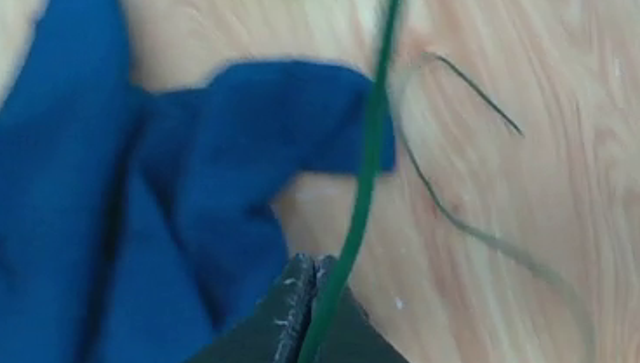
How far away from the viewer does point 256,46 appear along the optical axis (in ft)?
1.344

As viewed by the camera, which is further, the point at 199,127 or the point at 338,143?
the point at 338,143

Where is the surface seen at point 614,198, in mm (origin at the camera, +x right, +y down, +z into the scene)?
(158, 9, 393)

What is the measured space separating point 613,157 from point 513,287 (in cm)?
9.3

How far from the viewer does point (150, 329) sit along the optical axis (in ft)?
0.994

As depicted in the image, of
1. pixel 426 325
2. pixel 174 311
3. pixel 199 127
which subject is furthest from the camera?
pixel 426 325

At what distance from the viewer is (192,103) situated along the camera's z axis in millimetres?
349

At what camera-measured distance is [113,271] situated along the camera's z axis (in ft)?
1.049

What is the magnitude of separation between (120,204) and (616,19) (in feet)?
0.963

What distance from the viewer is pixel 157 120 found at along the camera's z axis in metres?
0.343

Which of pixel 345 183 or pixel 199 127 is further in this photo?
pixel 345 183

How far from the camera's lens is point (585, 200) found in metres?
0.392

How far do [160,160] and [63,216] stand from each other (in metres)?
0.046

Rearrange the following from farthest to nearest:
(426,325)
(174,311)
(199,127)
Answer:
(426,325) > (199,127) > (174,311)

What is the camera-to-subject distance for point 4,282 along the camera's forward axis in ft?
1.075

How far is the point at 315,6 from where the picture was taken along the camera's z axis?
418mm

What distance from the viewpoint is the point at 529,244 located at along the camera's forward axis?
0.385 m

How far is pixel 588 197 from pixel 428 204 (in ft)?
0.284

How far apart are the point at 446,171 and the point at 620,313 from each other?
4.50 inches

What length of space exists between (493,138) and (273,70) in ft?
0.405

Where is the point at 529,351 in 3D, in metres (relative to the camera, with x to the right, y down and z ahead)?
(0.105, 0.085, 0.369)

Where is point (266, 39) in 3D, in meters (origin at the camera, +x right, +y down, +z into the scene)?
(-0.029, -0.078, 0.411)

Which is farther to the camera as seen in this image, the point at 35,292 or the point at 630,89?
the point at 630,89
